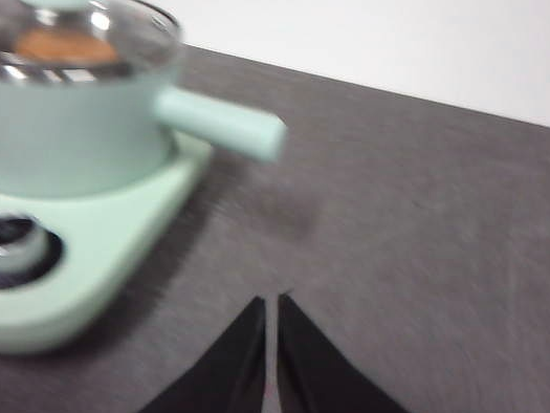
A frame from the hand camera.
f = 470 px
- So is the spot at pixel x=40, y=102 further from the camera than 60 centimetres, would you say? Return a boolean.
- False
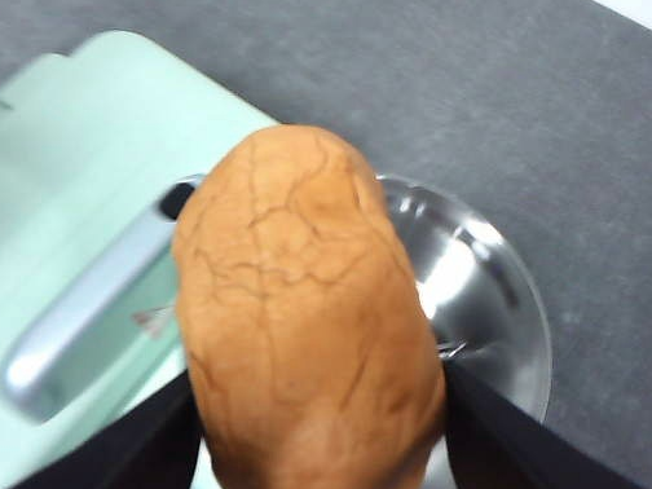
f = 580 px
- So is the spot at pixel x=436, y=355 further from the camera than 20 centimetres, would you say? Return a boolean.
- False
